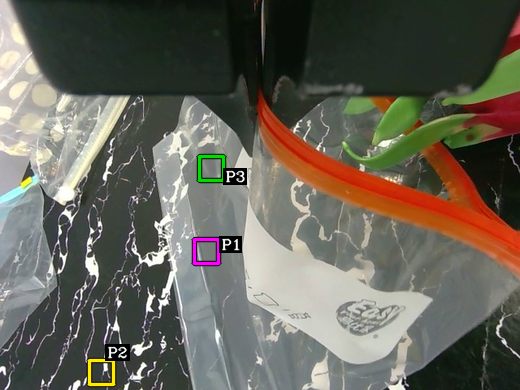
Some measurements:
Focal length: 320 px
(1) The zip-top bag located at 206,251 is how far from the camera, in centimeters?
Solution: 27.5 cm from the camera.
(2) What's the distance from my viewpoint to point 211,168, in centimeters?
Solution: I'd say 30.0 cm.
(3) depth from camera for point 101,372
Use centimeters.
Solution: Somewhere near 28.5 cm.
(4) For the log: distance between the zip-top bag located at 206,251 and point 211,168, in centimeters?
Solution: roughly 7.7 cm
